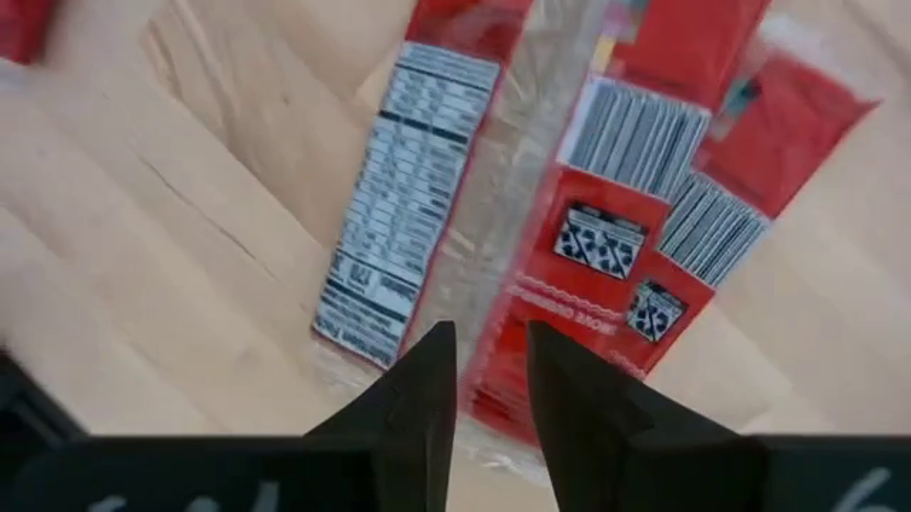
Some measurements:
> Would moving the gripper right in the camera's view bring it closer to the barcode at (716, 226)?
yes
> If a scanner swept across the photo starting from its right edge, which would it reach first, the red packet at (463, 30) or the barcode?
the barcode
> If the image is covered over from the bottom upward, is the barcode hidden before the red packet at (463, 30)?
yes
